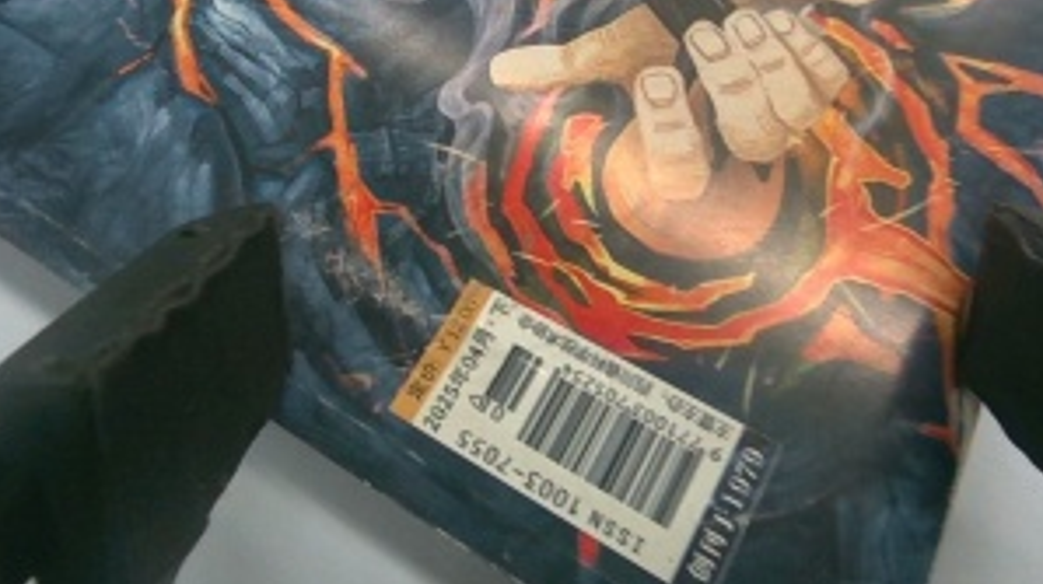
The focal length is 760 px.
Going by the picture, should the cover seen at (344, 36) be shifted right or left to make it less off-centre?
right

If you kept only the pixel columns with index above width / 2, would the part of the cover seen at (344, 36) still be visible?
no

